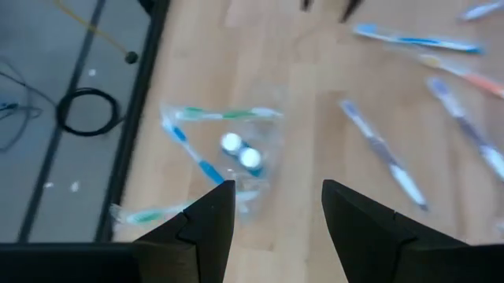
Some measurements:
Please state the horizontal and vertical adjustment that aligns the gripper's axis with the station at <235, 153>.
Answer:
1.3 in left and 2.4 in down.
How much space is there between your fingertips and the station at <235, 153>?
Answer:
About 7.9 in.
